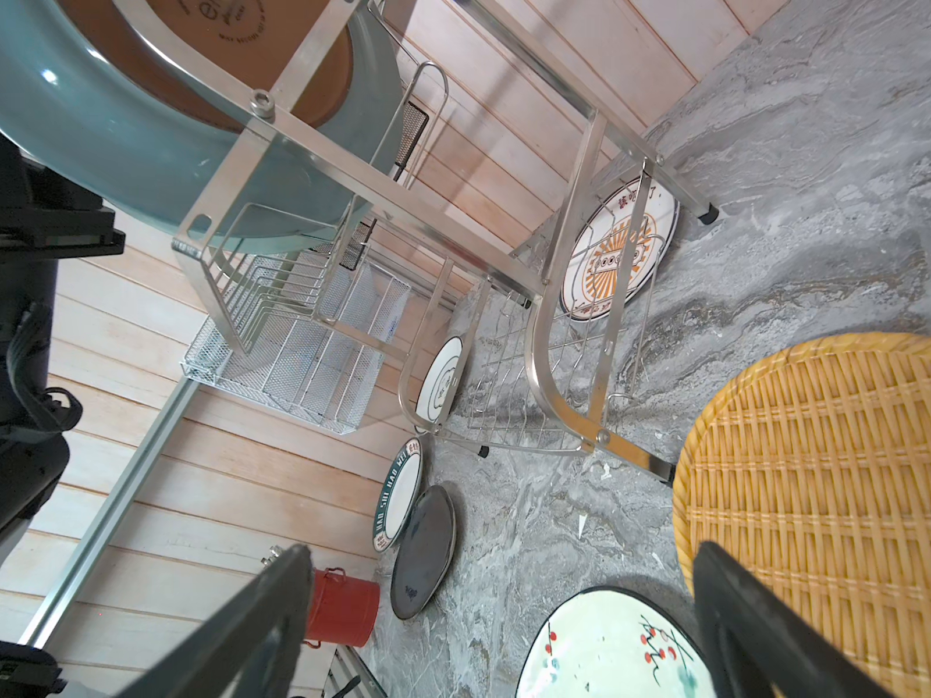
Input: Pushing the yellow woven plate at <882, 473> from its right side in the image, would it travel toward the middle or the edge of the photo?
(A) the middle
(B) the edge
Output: A
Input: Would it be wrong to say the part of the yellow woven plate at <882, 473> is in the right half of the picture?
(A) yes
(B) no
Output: B
